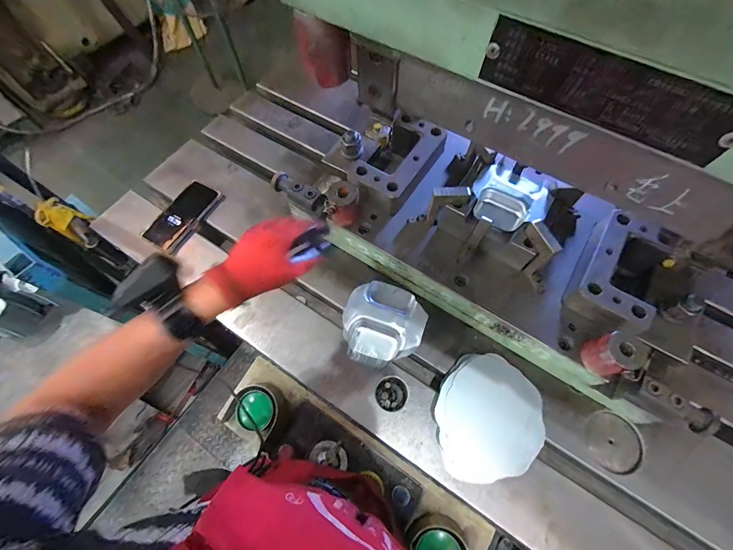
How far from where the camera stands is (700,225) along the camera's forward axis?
9.82 inches

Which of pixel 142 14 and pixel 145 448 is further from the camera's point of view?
pixel 142 14

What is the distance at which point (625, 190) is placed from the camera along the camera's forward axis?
26.5 centimetres

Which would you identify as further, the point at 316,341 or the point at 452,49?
the point at 316,341

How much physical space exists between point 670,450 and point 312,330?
58.5 cm

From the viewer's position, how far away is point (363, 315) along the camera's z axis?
467mm

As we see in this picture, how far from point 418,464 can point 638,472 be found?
1.080 feet

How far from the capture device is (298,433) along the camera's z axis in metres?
0.575

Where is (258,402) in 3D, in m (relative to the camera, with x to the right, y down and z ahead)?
(-0.212, 0.248, 0.633)

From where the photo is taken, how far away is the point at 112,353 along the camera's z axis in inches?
12.86

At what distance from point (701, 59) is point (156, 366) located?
0.483 meters

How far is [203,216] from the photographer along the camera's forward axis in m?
0.669

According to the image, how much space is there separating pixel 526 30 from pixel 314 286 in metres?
0.491

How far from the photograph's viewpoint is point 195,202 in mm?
662

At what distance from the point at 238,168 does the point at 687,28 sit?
2.371ft

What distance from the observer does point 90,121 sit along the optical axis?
1.996 metres

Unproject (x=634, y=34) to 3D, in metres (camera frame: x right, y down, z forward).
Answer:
(0.138, -0.123, 0.166)

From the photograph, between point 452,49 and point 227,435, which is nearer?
point 452,49

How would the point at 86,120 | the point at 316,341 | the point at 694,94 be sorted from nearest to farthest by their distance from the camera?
1. the point at 694,94
2. the point at 316,341
3. the point at 86,120

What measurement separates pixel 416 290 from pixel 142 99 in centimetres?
246.4

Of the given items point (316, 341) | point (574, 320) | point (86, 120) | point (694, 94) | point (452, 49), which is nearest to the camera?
point (694, 94)

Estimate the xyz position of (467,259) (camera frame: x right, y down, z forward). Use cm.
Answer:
(16.2, -2.5, 51.7)

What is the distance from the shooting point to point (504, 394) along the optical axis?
19.64 inches
